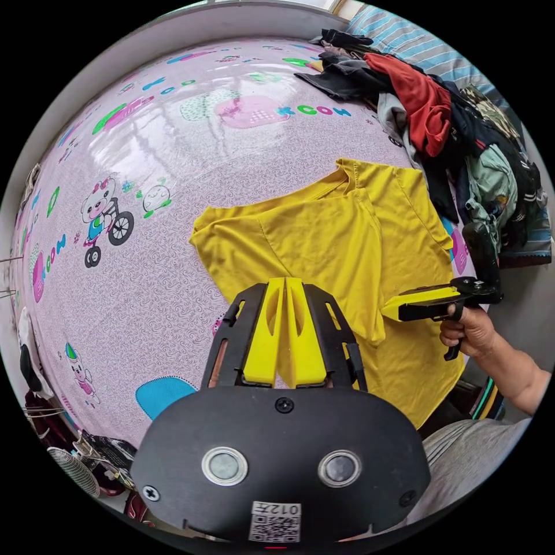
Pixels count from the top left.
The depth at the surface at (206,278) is 7.0 in.
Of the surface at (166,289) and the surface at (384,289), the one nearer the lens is the surface at (166,289).
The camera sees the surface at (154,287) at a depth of 6.6 in.
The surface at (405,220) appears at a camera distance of 8.8 in.
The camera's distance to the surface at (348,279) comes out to 7.9 in.
